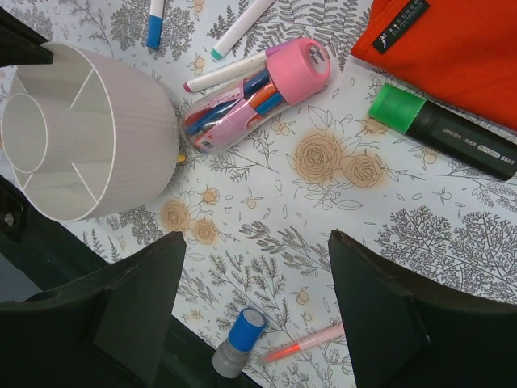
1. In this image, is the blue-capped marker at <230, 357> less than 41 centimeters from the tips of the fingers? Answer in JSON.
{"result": true}
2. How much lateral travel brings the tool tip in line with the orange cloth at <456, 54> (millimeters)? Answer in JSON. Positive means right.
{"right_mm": 127}
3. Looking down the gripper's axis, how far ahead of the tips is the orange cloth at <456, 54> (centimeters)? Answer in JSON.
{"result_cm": 11.8}
